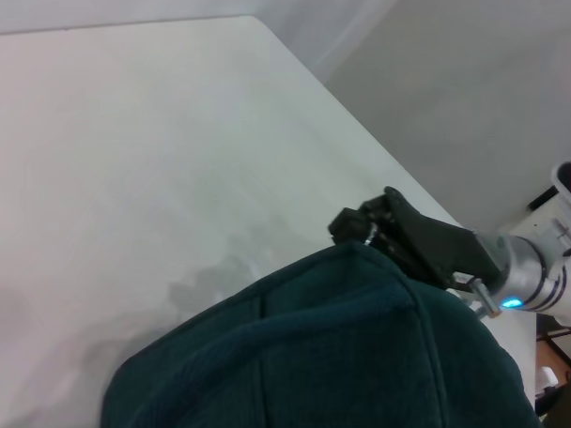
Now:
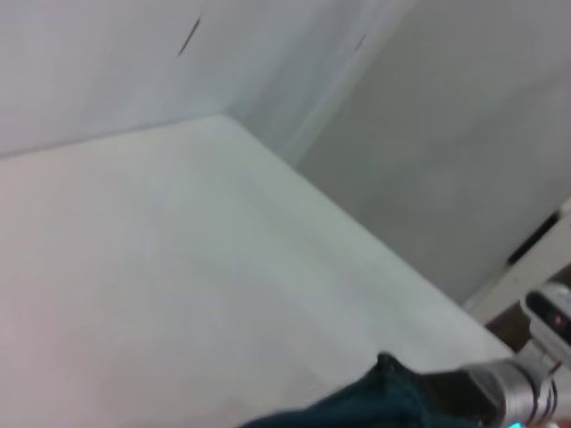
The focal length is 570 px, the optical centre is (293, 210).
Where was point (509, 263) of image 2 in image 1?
[530, 208]
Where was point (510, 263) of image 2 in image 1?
[531, 208]
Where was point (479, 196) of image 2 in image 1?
[508, 138]
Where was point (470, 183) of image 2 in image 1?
[502, 123]
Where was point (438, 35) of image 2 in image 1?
out of view
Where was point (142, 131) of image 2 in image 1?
[162, 27]
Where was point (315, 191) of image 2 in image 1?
[341, 114]
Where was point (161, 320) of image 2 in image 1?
[169, 230]
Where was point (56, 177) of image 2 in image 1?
[67, 66]
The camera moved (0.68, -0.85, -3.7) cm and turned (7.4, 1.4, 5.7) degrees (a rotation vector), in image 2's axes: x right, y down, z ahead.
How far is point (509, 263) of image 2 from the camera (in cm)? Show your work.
In image 1: (530, 208)
Lens distortion: small
Corrected for the turn = (530, 208) rotated by (-7.4, -1.4, -5.7) degrees = (517, 259)
Shift in x = 517 − 509 = 8 px, too small to triangulate
Depth by eye ≈ 169.6 cm
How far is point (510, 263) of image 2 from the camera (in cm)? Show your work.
In image 1: (531, 208)
Lens distortion: small
Corrected for the turn = (531, 208) rotated by (-7.4, -1.4, -5.7) degrees = (518, 259)
Shift in x = 518 − 510 = 8 px, too small to triangulate
Depth by eye ≈ 169.6 cm
